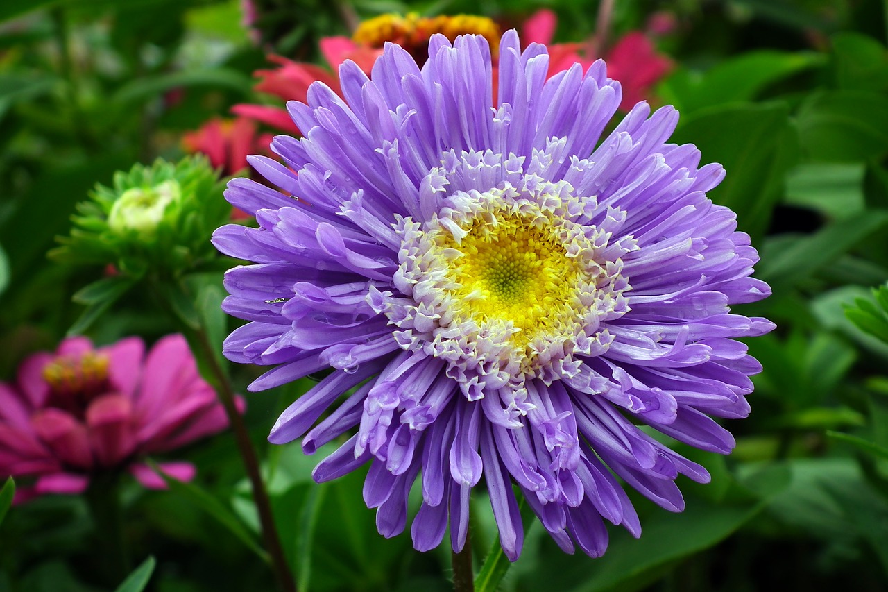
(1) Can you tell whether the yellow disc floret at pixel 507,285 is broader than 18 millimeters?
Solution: yes
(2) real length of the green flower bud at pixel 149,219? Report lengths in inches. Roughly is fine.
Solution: 1
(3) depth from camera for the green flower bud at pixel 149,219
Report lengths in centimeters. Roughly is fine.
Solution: 19
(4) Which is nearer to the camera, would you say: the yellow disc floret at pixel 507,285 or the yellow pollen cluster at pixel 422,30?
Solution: yellow disc floret
